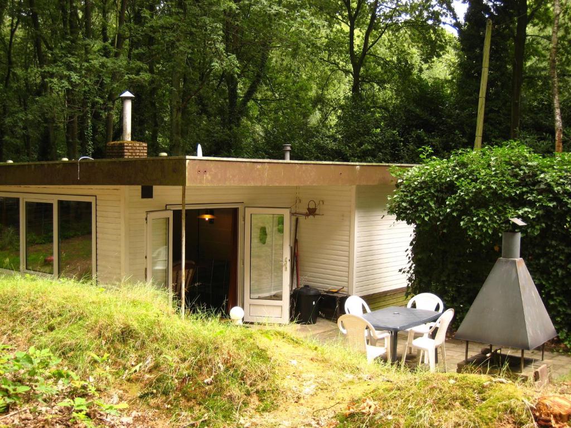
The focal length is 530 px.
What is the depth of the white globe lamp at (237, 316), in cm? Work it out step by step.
Edges: (237, 305), (237, 325)
Actual size ≈ 21.1 cm
Size in the image = 325 - 305 = 20 px
Depth = focal length × actual size / size in the image = 530 × 21.1 / 20 = 559.1 cm
